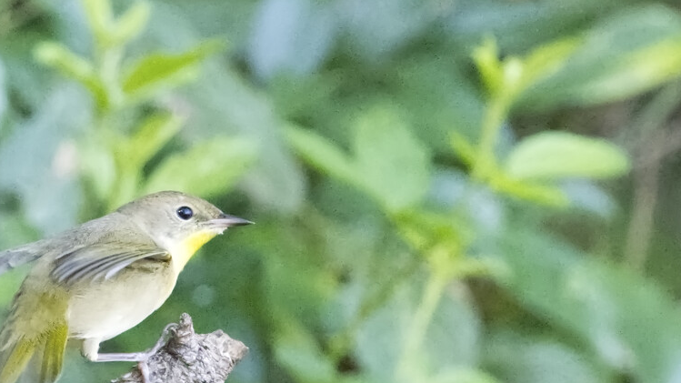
Is the small yellow-green bird near x=72, y=294 nearer to the camera than the stem near x=423, y=318, or the other way round?
=> The small yellow-green bird
The small yellow-green bird near x=72, y=294 and the stem near x=423, y=318: distance? No need to be exact.
=> 230mm
